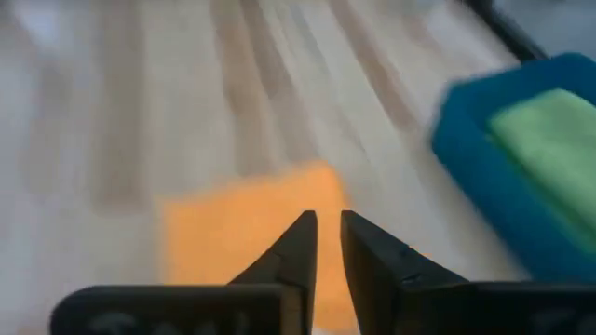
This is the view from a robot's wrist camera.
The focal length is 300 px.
Would translating the gripper in the image's +x direction increase its horizontal distance from the orange towel located at (224, 224)? Return a boolean.
True
Is the gripper's fingertip position past the orange towel located at (224, 224) after moving 5.8 cm forward? Return a boolean.
False
Please indicate whether the green towel located at (543, 129) is to the right or left of the gripper jaws in the image.
Right
To get the orange towel located at (224, 224) to the green towel located at (543, 129), which way does it have to go in the frame: down or up?
Up
